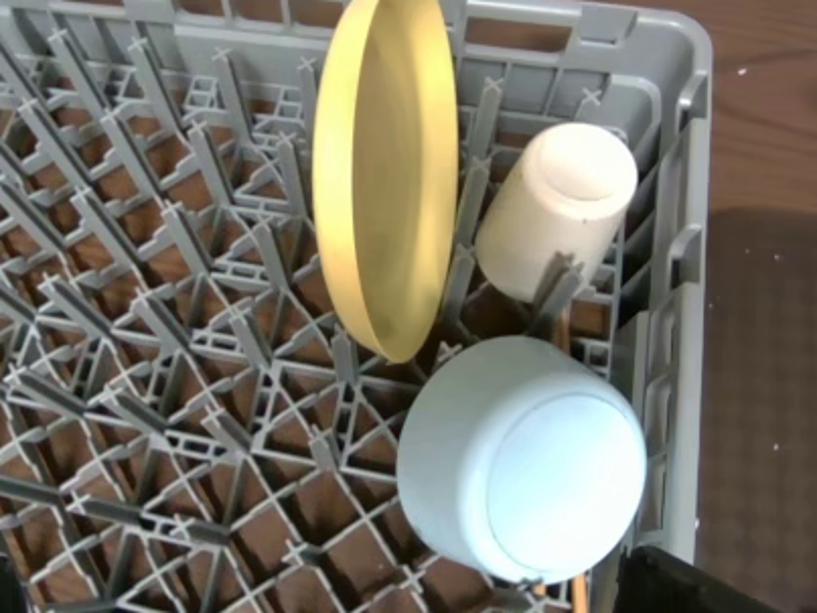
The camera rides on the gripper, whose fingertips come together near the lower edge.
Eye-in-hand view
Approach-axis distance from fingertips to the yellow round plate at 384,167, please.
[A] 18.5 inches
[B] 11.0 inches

[B] 11.0 inches

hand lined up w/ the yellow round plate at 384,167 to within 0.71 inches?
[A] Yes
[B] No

[B] No

